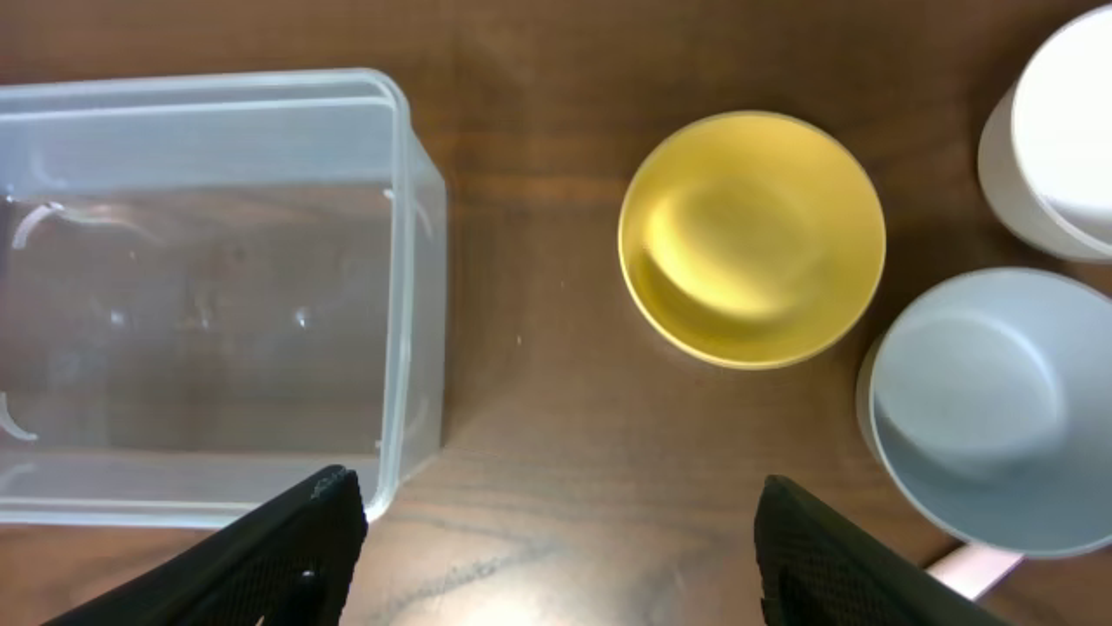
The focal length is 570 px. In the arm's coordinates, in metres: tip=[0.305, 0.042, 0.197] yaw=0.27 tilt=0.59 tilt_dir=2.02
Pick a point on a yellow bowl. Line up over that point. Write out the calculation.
Yellow bowl: pixel (751, 226)
Going straight down, the gripper lands at: (598, 433)
Error right in the picture ≈ 0.082 m
Error up in the picture ≈ 0.110 m
Picture right, in the arm's axes = (cos(yaw), sin(yaw)) = (cos(0.27), sin(0.27)) = (0.964, 0.267)
Picture up, in the arm's axes = (-sin(yaw), cos(yaw)) = (-0.267, 0.964)
Move = error right * picture right + error up * picture up = 0.082 * (0.964, 0.267) + 0.110 * (-0.267, 0.964) = (0.050, 0.128) m
Goal = tip + move = (0.305, 0.042) + (0.050, 0.128) = (0.355, 0.170) m
Length of the move = sqrt(0.050^2 + 0.128^2) = 0.137 m
Lined up before moving (within 0.02 m)? 0.137 >= 0.02, so no
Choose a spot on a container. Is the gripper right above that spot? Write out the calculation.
Container: pixel (226, 280)
Going straight down, the gripper lands at: (598, 433)
Error right in the picture ≈ -0.218 m
Error up in the picture ≈ 0.085 m
Picture right, in the arm's axes = (cos(yaw), sin(yaw)) = (cos(0.27), sin(0.27)) = (0.964, 0.267)
Picture up, in the arm's axes = (-sin(yaw), cos(yaw)) = (-0.267, 0.964)
Move = error right * picture right + error up * picture up = -0.218 * (0.964, 0.267) + 0.085 * (-0.267, 0.964) = (-0.233, 0.024) m
Goal = tip + move = (0.305, 0.042) + (-0.233, 0.024) = (0.072, 0.066) m
Length of the move = sqrt((-0.233)^2 + 0.024^2) = 0.234 m
Lined up (within 0.02 m)? 0.234 >= 0.02, so no
